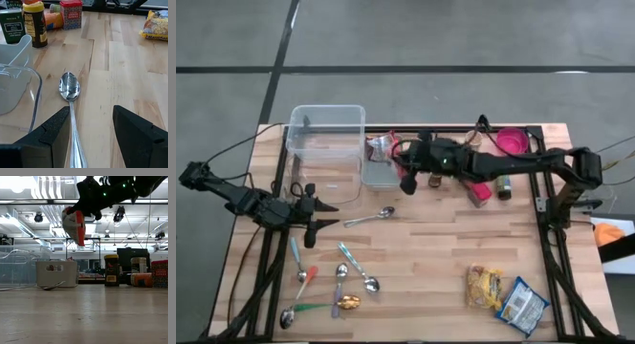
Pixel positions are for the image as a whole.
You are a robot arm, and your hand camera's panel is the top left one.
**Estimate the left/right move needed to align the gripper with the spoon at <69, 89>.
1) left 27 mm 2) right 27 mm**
1)

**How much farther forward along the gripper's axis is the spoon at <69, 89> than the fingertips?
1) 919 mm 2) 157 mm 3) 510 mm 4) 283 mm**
2)

